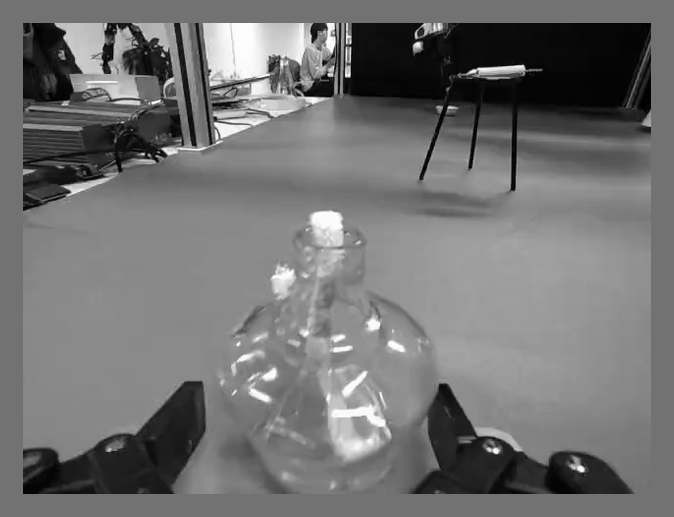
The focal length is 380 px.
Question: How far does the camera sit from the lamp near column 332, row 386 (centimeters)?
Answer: 11.6 cm

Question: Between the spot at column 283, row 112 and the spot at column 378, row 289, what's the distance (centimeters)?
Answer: 103.0 cm

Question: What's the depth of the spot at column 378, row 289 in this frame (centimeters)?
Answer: 26.6 cm

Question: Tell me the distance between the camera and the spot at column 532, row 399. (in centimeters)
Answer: 18.1 cm

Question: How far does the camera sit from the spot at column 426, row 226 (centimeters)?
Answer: 36.7 cm

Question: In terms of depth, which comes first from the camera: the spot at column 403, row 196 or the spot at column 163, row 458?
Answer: The spot at column 163, row 458

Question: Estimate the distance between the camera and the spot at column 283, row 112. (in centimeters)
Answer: 115.5 cm

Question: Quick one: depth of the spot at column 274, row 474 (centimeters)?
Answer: 12.6 cm

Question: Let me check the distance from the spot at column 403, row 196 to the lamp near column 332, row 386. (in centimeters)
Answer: 36.1 cm

